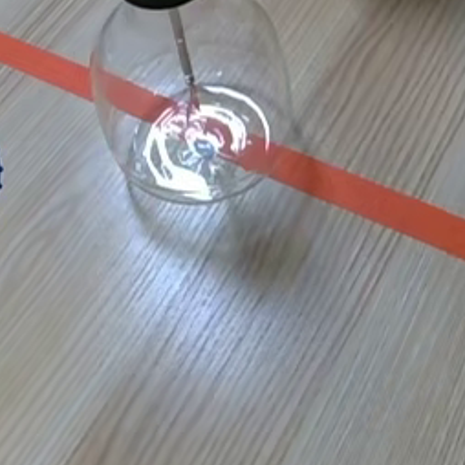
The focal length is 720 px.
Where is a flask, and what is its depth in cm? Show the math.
Location: (189, 83)
Edge pixels: (92, 57), (260, 7)
Apparent span = √((260 - 92)² + (57 - 7)²) = 175 px
Physical span ≈ 7.9 cm
Depth = focal length × physical span / apparent span = 720 × 7.9 / 175 = 32.5 cm
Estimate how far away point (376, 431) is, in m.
0.29
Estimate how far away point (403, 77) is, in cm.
39.1
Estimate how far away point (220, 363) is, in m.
0.31
